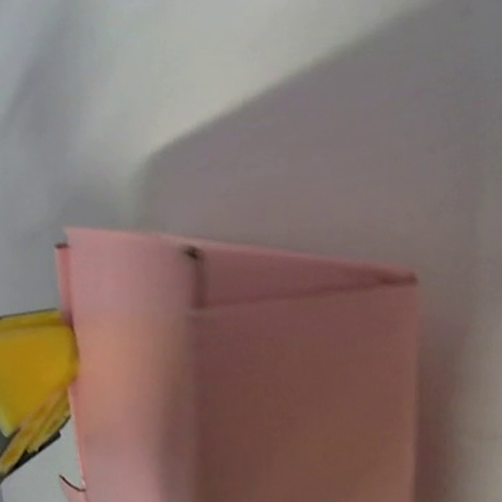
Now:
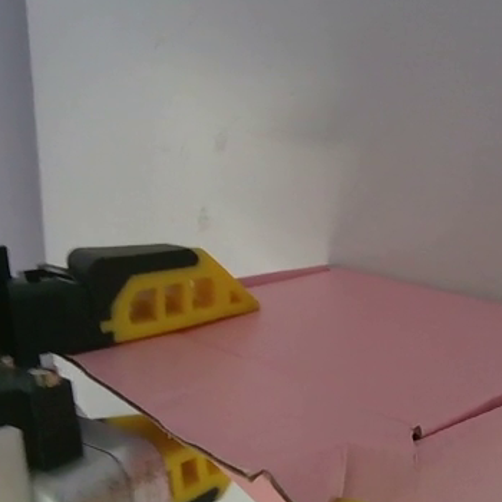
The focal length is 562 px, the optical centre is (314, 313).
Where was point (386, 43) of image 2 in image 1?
[166, 182]
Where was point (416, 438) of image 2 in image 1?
moved
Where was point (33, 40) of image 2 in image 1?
out of view
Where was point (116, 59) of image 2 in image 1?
[9, 268]
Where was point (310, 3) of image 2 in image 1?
[111, 166]
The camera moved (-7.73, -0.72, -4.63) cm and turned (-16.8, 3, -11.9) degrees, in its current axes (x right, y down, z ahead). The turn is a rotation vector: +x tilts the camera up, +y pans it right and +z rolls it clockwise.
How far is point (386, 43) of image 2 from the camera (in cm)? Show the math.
Match in image 1: (166, 182)
Lens distortion: small
With the camera's turn undone = (166, 182) rotated by (16.8, -3, 11.9) degrees = (166, -50)
Parallax in x = 166 - 386 = -220 px
Pixels from centre = 166 - 314 = -148 px
Depth = (focal length · move right - pixels from centre · move ahead) / parallax = (562 · (-7.73) - (-148) · (-4.63)) / (-220) = (-4344.26 - 685.24) / (-220) = -5029.5 / (-220) = 22.9 cm
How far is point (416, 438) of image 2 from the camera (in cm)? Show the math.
Match in image 1: it moved, so can't triangulate
Depth by eye ≈ 10.7 cm
